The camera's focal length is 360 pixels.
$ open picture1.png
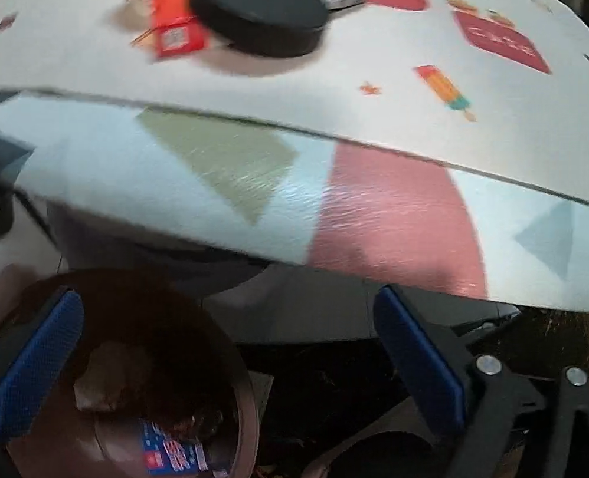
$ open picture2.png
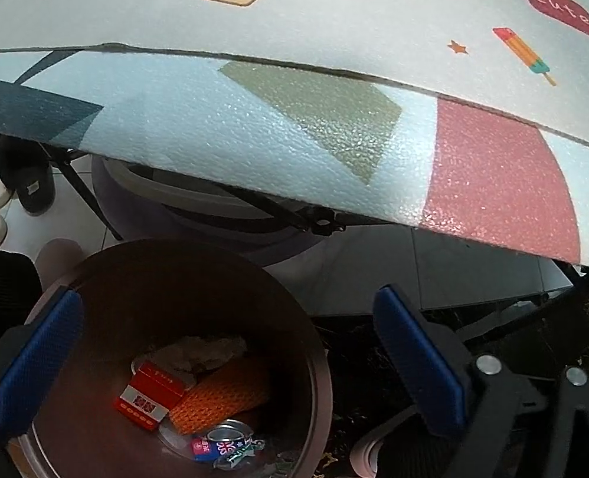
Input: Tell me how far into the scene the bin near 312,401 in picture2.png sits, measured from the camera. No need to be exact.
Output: approx. 10 in
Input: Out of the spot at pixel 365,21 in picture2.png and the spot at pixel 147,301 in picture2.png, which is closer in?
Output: the spot at pixel 365,21 in picture2.png
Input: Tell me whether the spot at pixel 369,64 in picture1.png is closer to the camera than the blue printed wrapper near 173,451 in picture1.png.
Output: yes
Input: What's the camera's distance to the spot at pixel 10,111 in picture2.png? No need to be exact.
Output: approx. 6 in
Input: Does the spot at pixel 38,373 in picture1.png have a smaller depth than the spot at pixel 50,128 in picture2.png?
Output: yes
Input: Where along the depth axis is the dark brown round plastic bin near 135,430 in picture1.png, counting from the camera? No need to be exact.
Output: approx. 16 in
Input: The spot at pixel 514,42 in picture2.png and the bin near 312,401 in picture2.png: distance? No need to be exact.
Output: approx. 11 in
